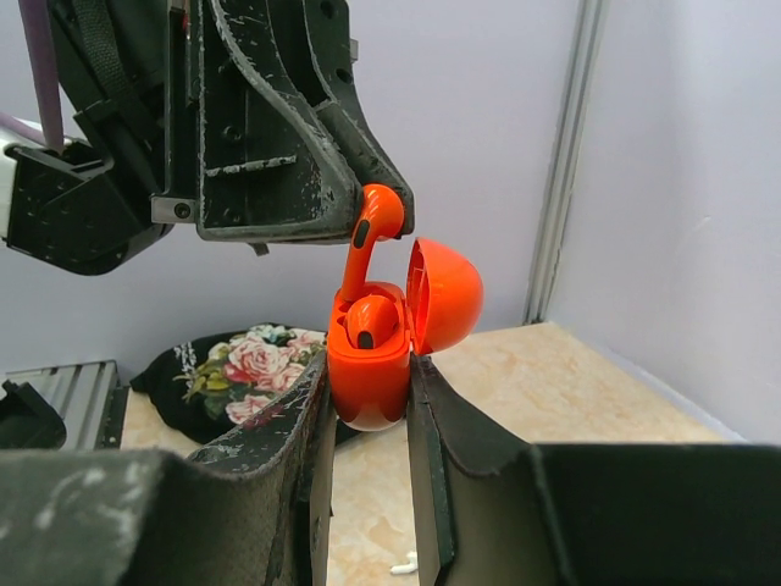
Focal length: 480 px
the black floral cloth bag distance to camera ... 56 cm
